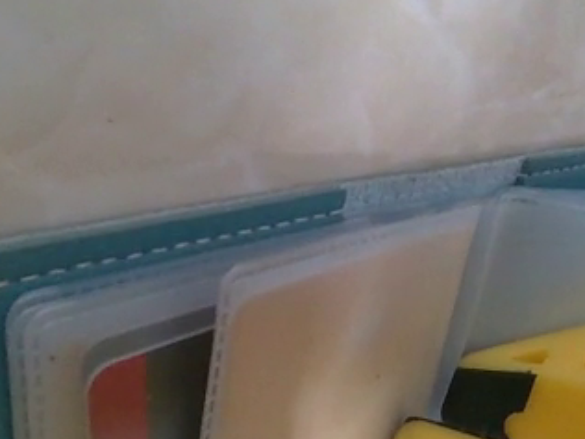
> Which would the camera see as farther away: the orange-tan credit card at (339, 319) or the spot at pixel (67, 426)?
The orange-tan credit card at (339, 319).
> camera to the red card at (117, 430) distance pls
Give it in inches. No need to be exact.
3 inches.
> How far is the spot at pixel (160, 260) from where the picture was taken, in inches? No need to be exact.
3 inches.
> I'm wondering how far the orange-tan credit card at (339, 319) is from the spot at pixel (2, 76). Give it in inches. No need to be exact.
2 inches.
> Could you estimate how far the spot at pixel (2, 76) is from the camera, in inches? No need to be exact.
3 inches.
> What's the camera depth reading for the spot at pixel (117, 267), in inches? No need to be exact.
3 inches.
> need distance the spot at pixel (206, 219) to the red card at (117, 430)
Give it in inches. No need to be exact.
1 inch.
> camera to the spot at pixel (206, 219) distance pls
Give it in inches. No need to be exact.
3 inches.
